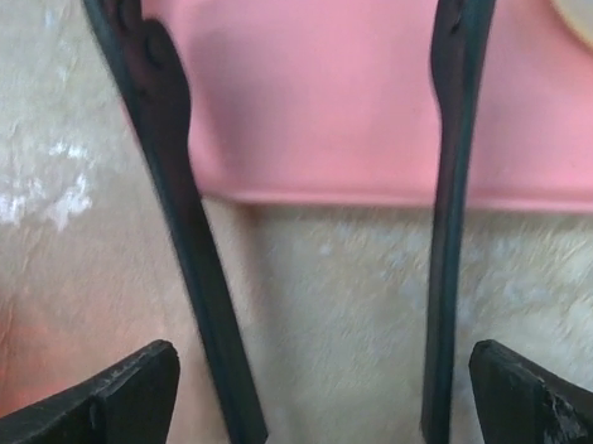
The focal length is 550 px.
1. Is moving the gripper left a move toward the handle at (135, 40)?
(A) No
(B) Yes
(B)
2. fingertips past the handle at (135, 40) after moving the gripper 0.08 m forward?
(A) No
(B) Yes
(B)
